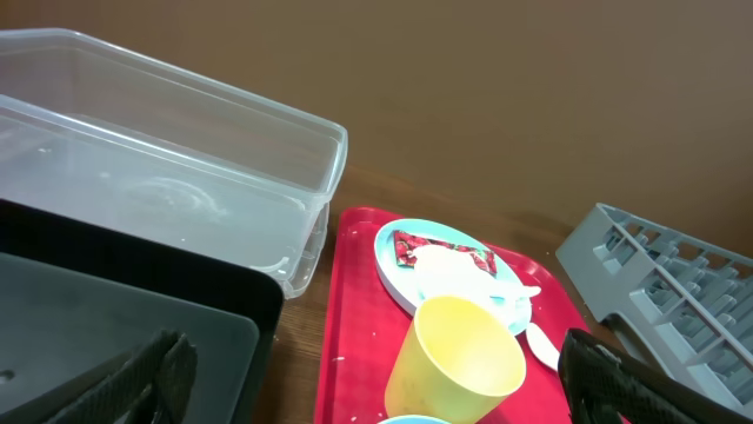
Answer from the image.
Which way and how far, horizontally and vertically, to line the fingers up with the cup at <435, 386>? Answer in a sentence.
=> Move 3.4 centimeters right and 11.5 centimeters down to align with the cup at <435, 386>.
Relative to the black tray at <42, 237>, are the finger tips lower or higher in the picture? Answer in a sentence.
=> In the picture, the finger tips appear lower than the black tray at <42, 237>.
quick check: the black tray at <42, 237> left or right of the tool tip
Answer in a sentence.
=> For the black tray, it's left.
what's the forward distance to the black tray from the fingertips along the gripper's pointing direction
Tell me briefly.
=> Close to 15.7 centimeters.
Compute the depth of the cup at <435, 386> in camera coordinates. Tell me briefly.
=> Around 22.0 centimeters.
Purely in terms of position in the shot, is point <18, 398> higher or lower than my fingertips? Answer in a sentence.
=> Point <18, 398> is lower in the shot.
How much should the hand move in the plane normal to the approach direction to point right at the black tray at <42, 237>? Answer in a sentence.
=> In the gripper's own frame, pointing the fingers straight at the black tray at <42, 237> calls for a shift of 23.3 centimeters left and 5.9 centimeters down.
